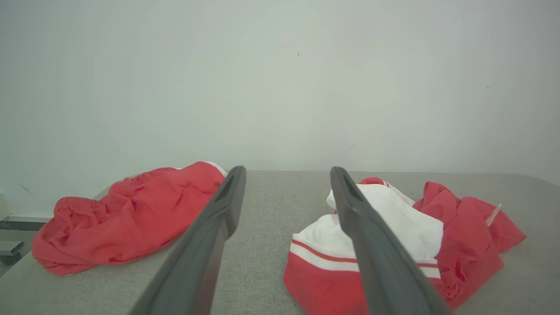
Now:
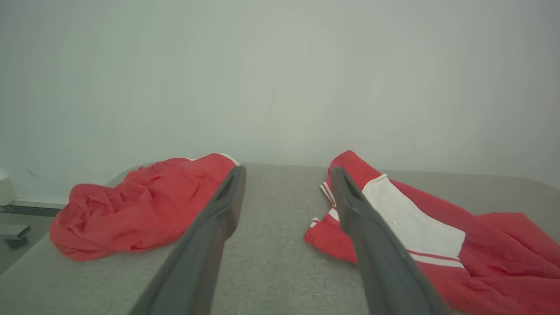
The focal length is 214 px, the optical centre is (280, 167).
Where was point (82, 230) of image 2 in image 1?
[63, 244]
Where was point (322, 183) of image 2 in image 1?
[311, 188]
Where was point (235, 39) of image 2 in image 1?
[221, 47]
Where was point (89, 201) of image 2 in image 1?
[73, 214]
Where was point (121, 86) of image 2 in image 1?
[110, 98]
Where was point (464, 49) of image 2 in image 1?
[450, 48]
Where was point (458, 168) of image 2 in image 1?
[452, 167]
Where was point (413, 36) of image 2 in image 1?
[398, 38]
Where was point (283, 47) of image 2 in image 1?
[269, 54]
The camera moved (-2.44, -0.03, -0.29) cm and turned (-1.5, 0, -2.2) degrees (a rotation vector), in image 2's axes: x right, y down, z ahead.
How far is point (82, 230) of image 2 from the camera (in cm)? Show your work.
Same point in image 1: (63, 244)
Lens distortion: too large to triangulate
Depth by eye ~ 25.3 cm
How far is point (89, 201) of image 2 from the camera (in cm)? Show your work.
Same point in image 1: (73, 214)
Lens distortion: too large to triangulate
Depth by eye ~ 29.7 cm
